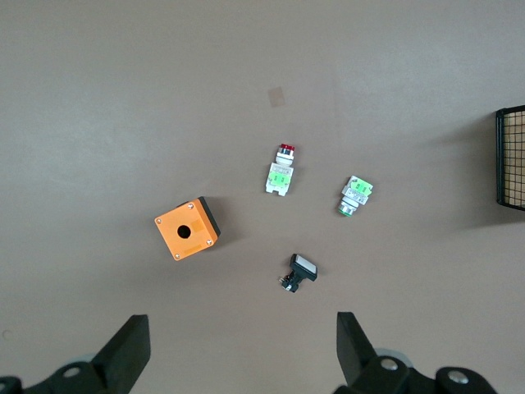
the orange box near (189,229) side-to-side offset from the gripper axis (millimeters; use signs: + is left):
+114
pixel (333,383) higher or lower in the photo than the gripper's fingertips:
lower
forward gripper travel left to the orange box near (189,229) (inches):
14.0
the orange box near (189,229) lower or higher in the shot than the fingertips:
higher
